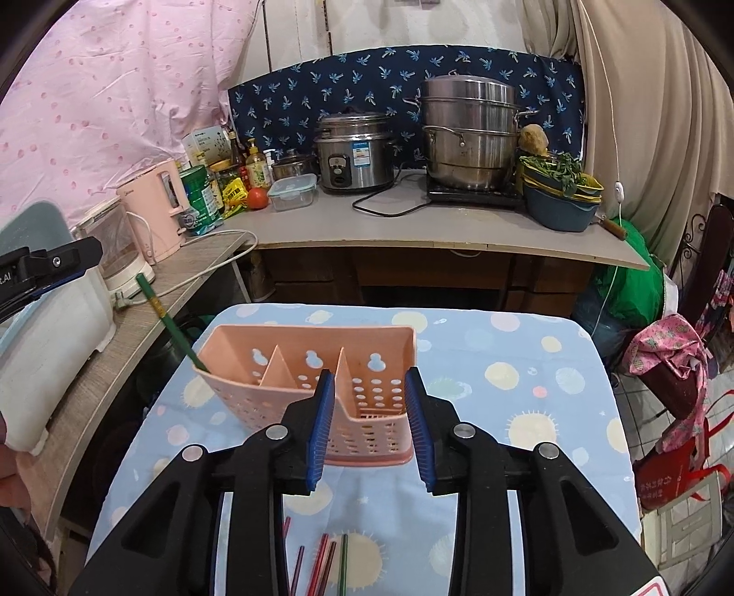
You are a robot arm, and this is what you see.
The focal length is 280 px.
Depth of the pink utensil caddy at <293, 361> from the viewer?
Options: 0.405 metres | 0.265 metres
0.265 metres
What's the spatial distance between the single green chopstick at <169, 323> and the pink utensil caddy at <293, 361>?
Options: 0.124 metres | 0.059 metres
0.124 metres
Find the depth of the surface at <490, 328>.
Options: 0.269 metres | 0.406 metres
0.406 metres
